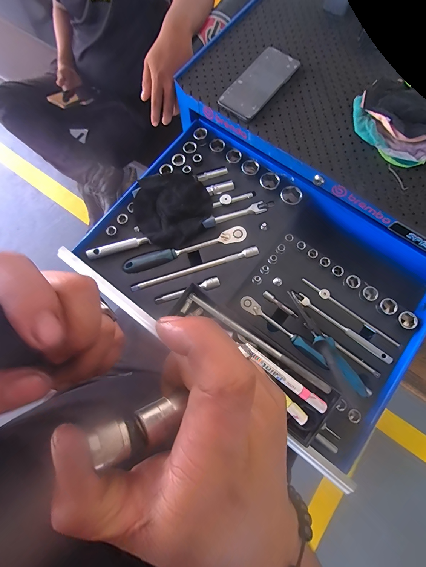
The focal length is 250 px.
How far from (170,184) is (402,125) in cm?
40.0

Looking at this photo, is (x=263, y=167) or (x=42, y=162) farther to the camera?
(x=42, y=162)

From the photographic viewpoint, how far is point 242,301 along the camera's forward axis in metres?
0.45

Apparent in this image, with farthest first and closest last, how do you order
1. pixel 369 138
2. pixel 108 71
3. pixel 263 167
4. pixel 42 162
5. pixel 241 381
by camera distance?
1. pixel 42 162
2. pixel 108 71
3. pixel 263 167
4. pixel 369 138
5. pixel 241 381

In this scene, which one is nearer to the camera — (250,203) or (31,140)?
(250,203)

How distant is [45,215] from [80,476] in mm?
1935

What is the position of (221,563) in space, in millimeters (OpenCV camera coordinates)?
(4, 119, 105)

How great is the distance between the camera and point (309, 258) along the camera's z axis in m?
0.46

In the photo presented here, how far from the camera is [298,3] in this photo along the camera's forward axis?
1.666 ft

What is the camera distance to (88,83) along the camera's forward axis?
935 millimetres

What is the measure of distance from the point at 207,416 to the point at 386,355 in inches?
17.64

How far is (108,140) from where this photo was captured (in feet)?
3.31

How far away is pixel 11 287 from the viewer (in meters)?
0.10

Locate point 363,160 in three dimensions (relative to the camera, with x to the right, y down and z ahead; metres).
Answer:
(0.254, -0.208, 0.417)

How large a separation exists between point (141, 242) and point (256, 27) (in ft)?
1.59

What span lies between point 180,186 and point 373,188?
34.2 cm

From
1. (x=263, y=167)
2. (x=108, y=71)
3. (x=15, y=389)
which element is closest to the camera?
(x=15, y=389)

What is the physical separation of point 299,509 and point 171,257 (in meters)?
0.40

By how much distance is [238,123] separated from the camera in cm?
45.4

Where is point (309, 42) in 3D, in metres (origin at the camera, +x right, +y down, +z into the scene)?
(0.190, -0.474, 0.485)

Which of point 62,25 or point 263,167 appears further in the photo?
point 62,25

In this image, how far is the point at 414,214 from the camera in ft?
1.29

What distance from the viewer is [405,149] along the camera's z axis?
1.312 ft
